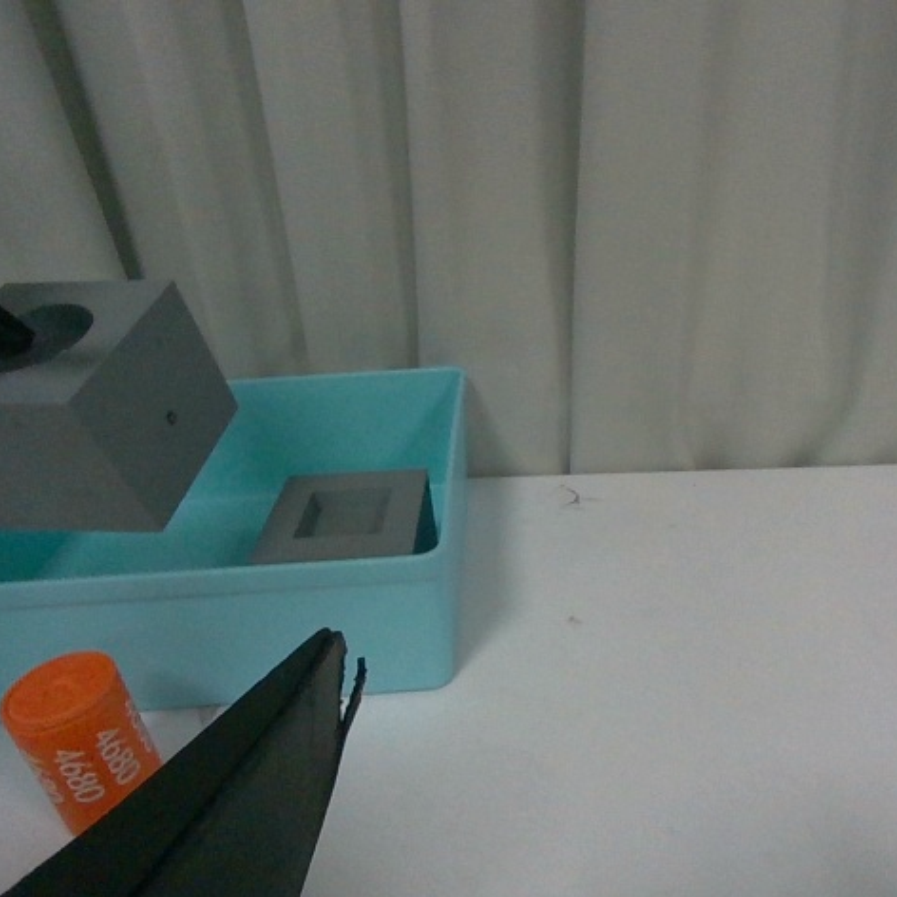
Assess: does a 0.1m forward motion of the gripper take the fingertips past the box seen at x=192, y=618? (Y/N) N
The camera is staying still. Which way should the box seen at x=192, y=618 move so it's centred from side to side in the photo? right
As seen in this image, should the gripper go down or up to line up with the orange cylinder? down
Are the jaws located left of the orange cylinder in this frame? (Y/N) N
